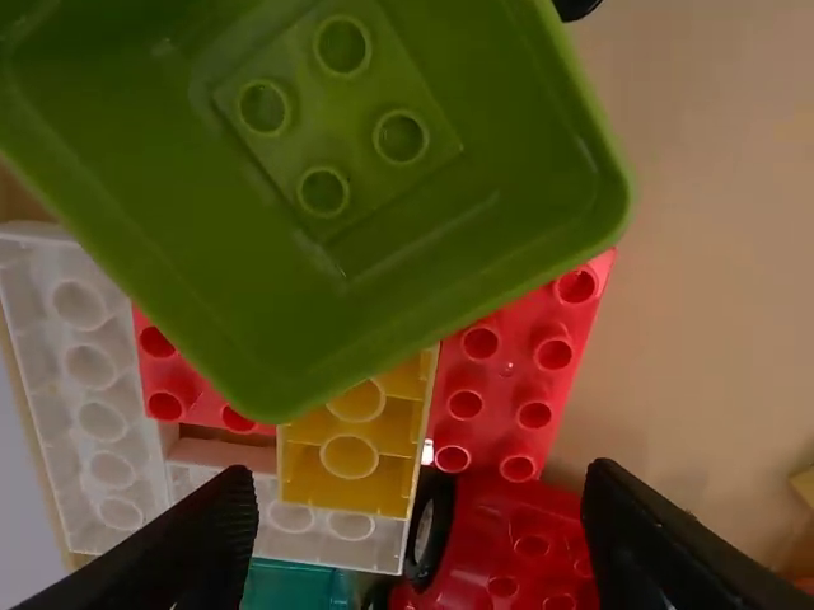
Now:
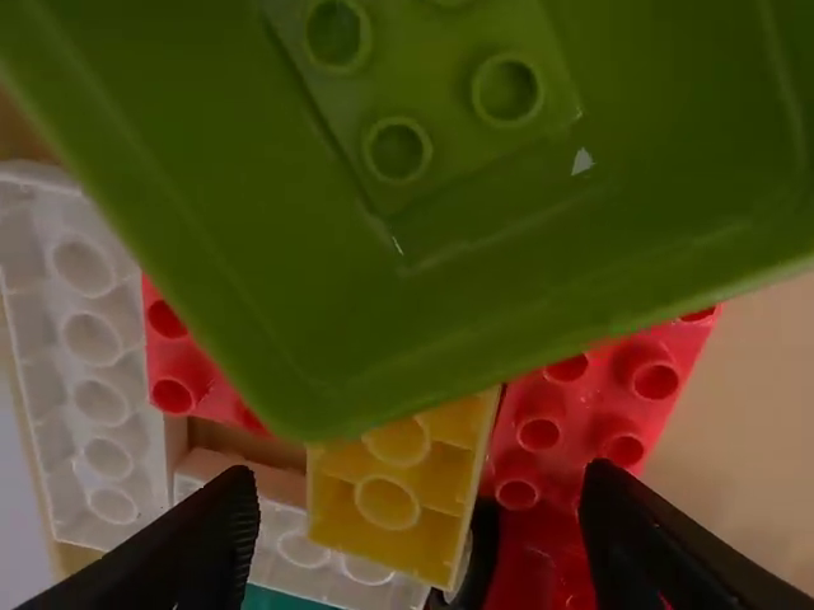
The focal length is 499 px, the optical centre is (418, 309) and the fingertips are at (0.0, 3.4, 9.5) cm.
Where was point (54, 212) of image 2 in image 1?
[51, 262]
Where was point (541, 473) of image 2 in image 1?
[470, 439]
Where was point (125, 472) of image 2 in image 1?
[128, 481]
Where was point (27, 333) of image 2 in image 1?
[33, 368]
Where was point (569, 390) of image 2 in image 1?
[485, 366]
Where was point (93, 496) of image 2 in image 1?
[101, 507]
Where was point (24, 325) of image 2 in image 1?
[31, 361]
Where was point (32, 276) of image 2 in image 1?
[33, 318]
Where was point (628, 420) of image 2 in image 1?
[536, 388]
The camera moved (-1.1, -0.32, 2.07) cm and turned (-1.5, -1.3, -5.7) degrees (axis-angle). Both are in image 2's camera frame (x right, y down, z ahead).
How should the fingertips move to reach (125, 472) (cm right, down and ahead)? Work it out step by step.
Match in image 1: (128, 481)
Lens distortion: small
With the camera's turn undone = (128, 481) rotated by (1.5, 1.3, 5.7) degrees = (131, 436)
Disparity in y = 436 - 472 = -36 px
Pixels from centre = 436 - 309 = 127 px
Depth = (focal length * move down - pixels from centre * move ahead) / disparity = (499 * (-0.32) - 127 * 2.07) / (-36) = (-159.68 - 262.89) / (-36) = -422.57 / (-36) = 11.7 cm
Right of the camera = (x - centre x) * depth / focal length = (125 - 418) * 11.7 / 499 = -6.9 cm
Down from the camera = (y - centre y) * depth / focal length = (472 - 309) * 11.7 / 499 = 3.8 cm
Offset = (right, down, depth) - fingertips = (-6.9, 3.8, 11.7) - (0.0, 3.4, 9.5) = (-6.9, 0.4, 2.2) cm
Is that point where the fingertips would close? no
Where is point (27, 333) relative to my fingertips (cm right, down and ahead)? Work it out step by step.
Match in image 1: (33, 368)
Lens distortion: small
With the camera's turn undone = (33, 368) rotated by (1.5, 1.3, 5.7) degrees = (48, 317)
Disparity in x = 48 - 27 = 21 px
Pixels from centre = 48 - 418 = -370 px
Depth = (focal length * move right - pixels from centre * move ahead) / disparity = (499 * (-1.1) - (-370) * 2.07) / 21 = (-548.9 - (-765.9)) / 21 = 217 / 21 = 10.3 cm
Right of the camera = (x - centre x) * depth / focal length = (27 - 418) * 10.3 / 499 = -8.1 cm
Down from the camera = (y - centre y) * depth / focal length = (333 - 309) * 10.3 / 499 = 0.5 cm
Offset = (right, down, depth) - fingertips = (-8.1, 0.5, 10.3) - (0.0, 3.4, 9.5) = (-8.1, -2.9, 0.8) cm
Is that point where the fingertips would close? no
